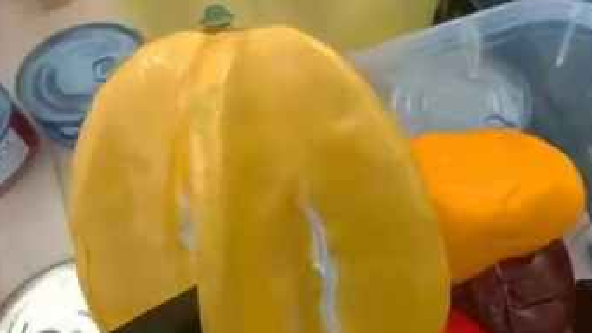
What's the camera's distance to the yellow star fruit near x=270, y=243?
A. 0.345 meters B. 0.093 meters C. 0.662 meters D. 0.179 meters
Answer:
B
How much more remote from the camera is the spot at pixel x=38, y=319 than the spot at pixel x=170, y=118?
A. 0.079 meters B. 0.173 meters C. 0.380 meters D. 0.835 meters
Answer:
B
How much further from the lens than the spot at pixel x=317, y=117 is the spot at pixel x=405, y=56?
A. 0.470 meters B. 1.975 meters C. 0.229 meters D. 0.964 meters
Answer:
C
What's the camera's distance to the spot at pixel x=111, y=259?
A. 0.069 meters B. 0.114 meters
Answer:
B
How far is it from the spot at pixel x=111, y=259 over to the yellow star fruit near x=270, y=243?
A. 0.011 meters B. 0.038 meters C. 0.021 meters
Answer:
B
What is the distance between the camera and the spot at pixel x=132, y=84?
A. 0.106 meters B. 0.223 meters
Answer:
A
